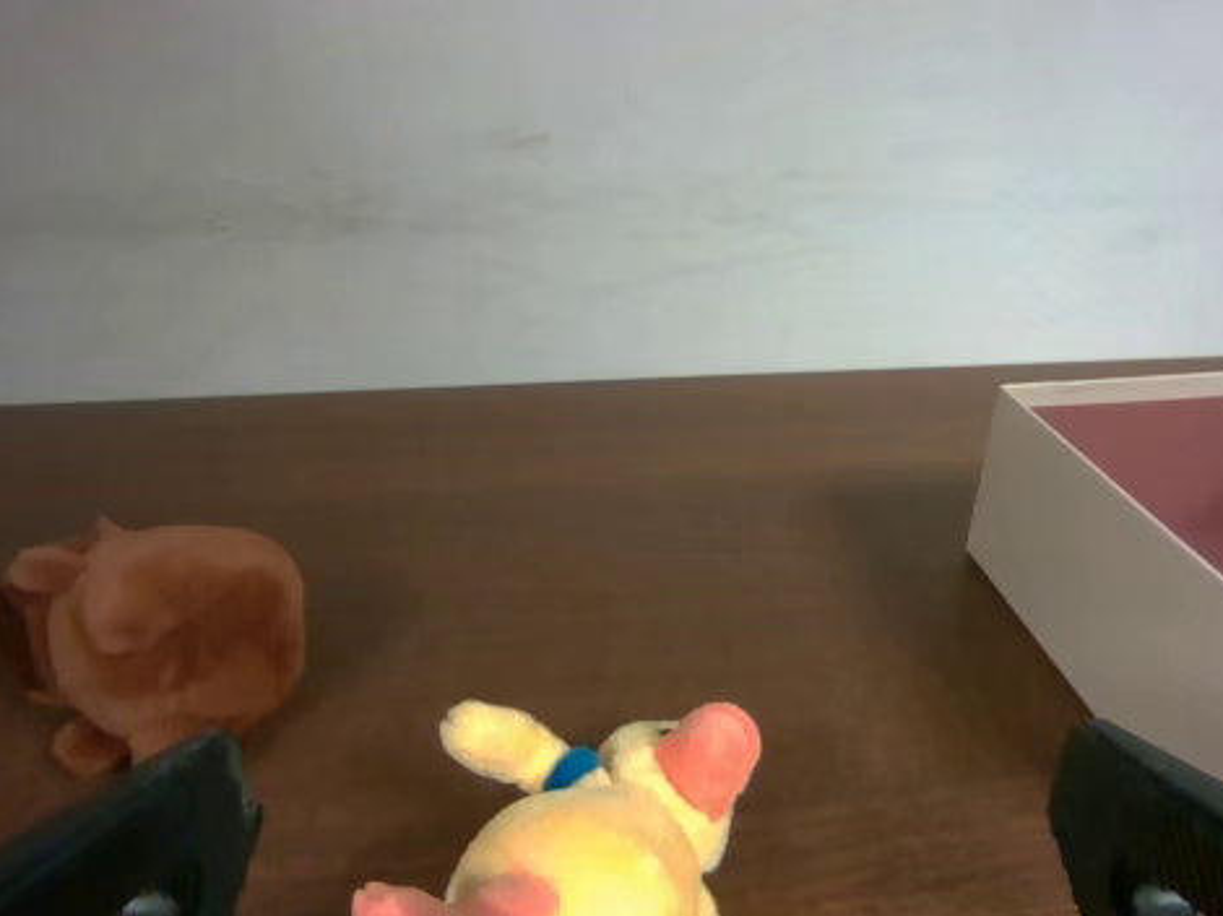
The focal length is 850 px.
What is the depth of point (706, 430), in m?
0.54
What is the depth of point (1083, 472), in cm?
32.4
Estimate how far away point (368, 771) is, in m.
0.31
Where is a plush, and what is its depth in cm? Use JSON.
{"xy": [165, 607], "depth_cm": 29.0}
